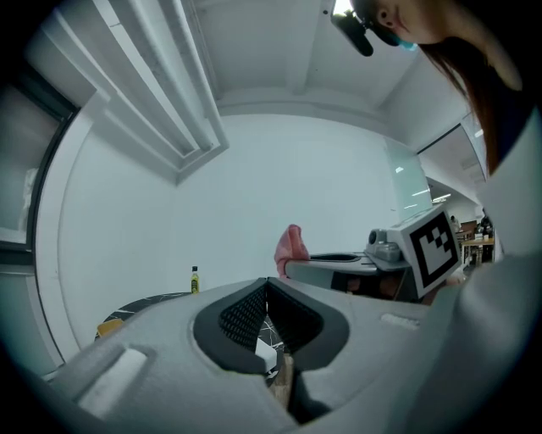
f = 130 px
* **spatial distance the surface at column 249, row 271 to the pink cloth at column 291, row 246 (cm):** 97
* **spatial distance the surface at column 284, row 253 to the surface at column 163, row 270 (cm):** 133
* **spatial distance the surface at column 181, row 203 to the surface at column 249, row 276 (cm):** 95
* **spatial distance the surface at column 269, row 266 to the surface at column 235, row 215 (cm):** 52
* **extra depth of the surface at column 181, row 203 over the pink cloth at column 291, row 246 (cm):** 97
